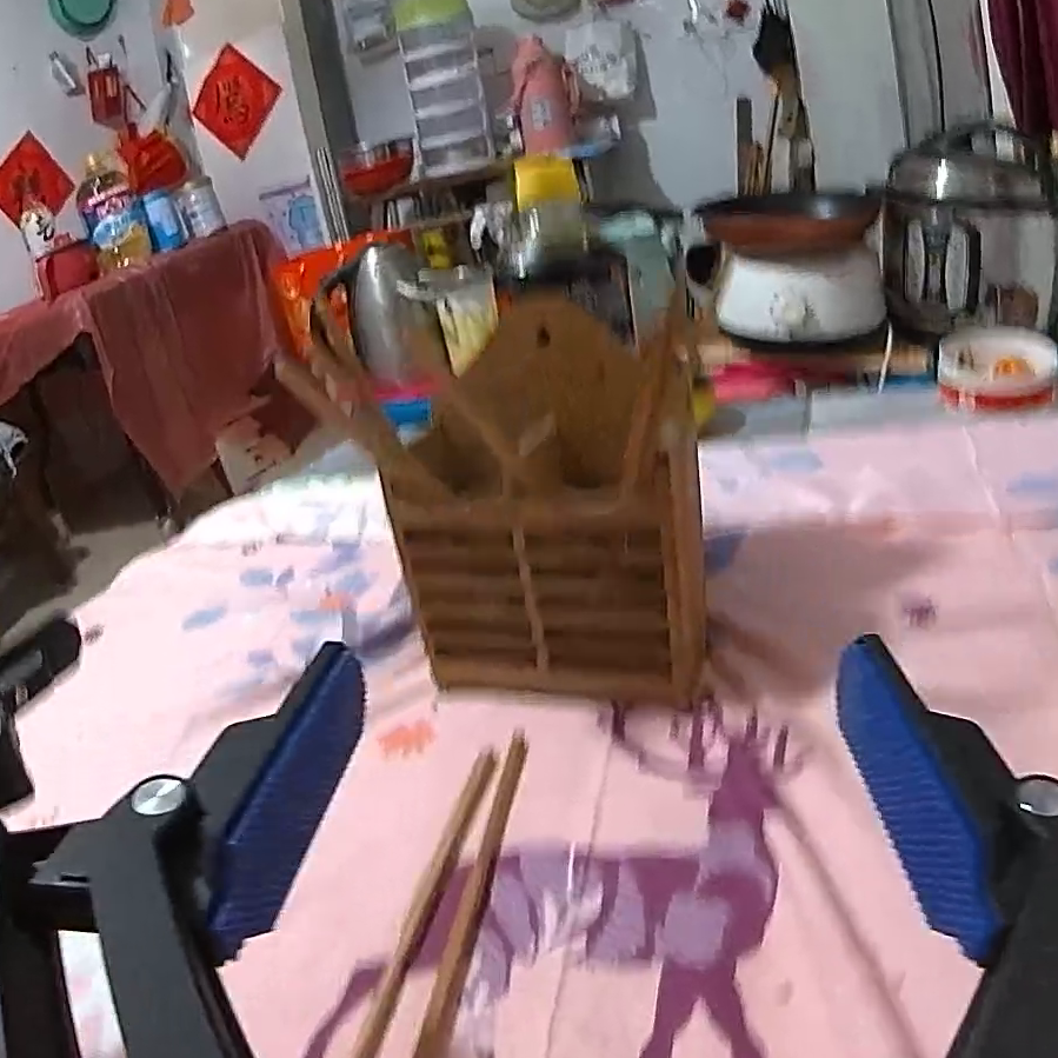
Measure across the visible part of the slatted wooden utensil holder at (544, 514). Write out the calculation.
True size: about 17.8 cm
Edge pixels: (486, 346), (509, 689)
Size in the image = sqrt((509 - 486)^2 + (689 - 346)^2) = 344 px
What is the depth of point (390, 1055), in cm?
17.5
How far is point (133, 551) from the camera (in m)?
1.766
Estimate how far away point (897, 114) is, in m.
1.898
